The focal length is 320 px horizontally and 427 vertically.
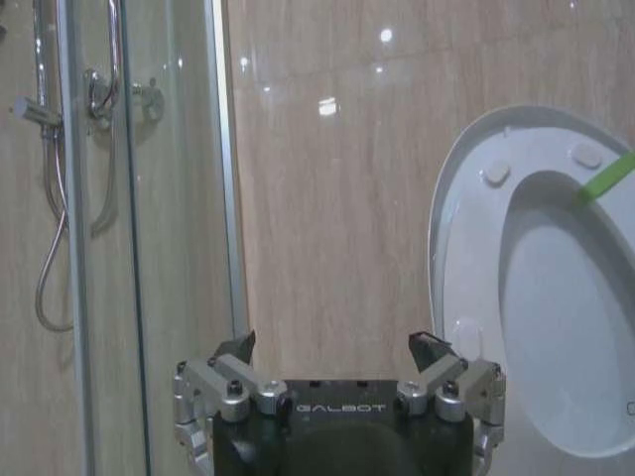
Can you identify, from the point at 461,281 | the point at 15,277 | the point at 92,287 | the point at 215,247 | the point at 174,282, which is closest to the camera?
the point at 92,287

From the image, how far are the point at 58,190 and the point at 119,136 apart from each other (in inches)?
24.57

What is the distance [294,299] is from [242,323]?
0.462 feet

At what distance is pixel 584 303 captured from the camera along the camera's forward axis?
51.4 cm

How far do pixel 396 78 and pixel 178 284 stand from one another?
0.650 m

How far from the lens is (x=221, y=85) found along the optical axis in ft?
2.812

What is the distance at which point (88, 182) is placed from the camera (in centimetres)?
42.4

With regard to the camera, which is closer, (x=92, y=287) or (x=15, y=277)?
(x=92, y=287)

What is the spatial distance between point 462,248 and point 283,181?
0.483 metres

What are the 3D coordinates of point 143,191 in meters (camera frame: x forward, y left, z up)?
(0.511, 0.281, 0.057)

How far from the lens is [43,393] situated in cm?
89.1

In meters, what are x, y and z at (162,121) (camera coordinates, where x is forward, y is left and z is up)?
(0.588, 0.289, 0.162)

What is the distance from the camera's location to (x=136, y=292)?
0.479m

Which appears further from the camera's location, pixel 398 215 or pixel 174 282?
pixel 398 215

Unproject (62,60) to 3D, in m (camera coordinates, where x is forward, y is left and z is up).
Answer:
(0.422, 0.339, 0.176)

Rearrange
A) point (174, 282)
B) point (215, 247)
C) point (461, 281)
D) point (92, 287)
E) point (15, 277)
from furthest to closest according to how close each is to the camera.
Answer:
1. point (15, 277)
2. point (215, 247)
3. point (174, 282)
4. point (461, 281)
5. point (92, 287)

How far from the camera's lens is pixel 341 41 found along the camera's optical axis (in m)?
0.866

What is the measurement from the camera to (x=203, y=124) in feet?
2.590

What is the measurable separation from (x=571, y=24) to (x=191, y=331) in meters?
1.070

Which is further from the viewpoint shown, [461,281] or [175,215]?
[175,215]

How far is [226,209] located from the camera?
828 millimetres

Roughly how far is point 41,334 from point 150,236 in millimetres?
668

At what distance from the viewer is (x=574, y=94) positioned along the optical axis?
0.803 metres
